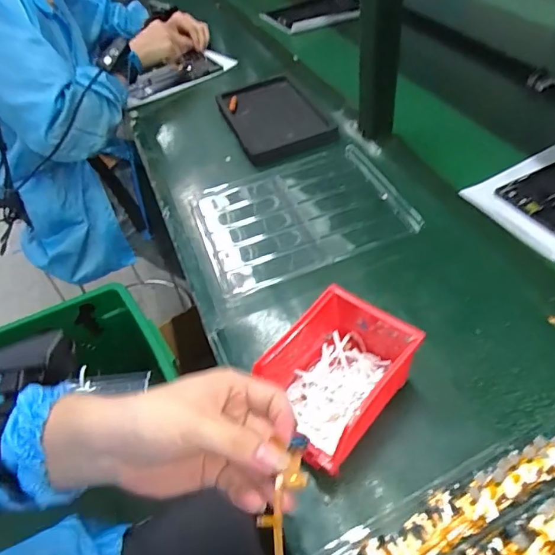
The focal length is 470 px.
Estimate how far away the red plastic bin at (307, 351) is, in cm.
43.1
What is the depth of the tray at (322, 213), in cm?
65.8
